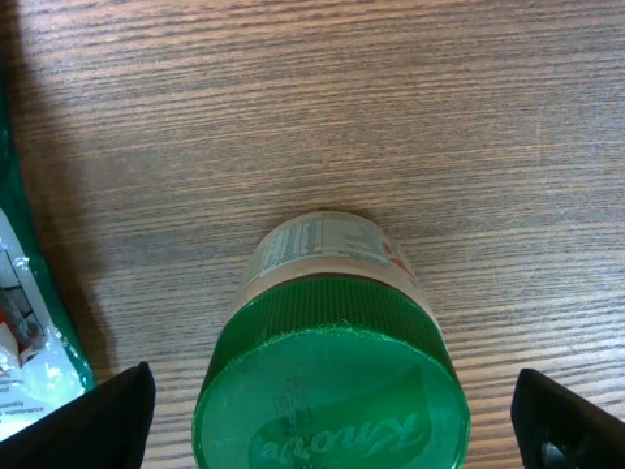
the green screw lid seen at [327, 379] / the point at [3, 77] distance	0.153 m
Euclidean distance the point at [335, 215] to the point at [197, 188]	0.054 m
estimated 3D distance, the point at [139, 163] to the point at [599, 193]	0.178 m
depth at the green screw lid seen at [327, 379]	0.091 m
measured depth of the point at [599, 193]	0.160 m
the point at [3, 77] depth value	0.151 m
